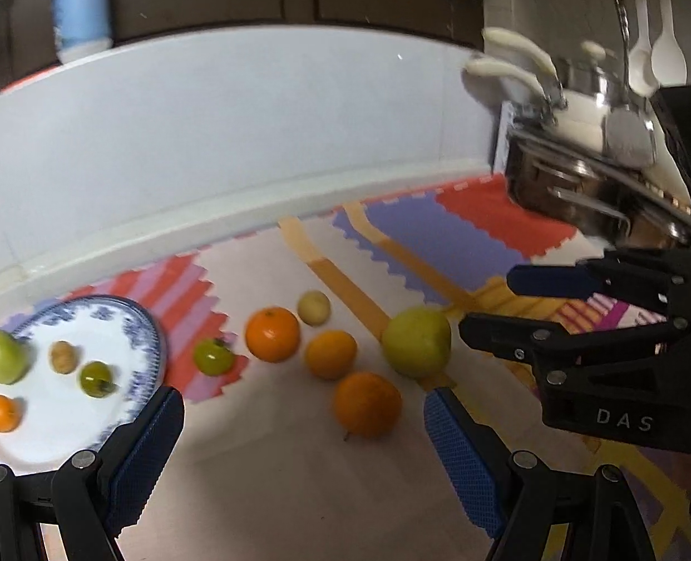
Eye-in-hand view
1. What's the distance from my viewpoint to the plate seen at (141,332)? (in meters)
0.242 meters
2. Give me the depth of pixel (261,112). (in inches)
12.9 inches
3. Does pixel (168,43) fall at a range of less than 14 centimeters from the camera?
no
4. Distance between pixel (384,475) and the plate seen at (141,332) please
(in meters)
0.214 meters
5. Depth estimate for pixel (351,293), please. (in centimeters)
31.3 centimeters
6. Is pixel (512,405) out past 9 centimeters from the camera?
yes
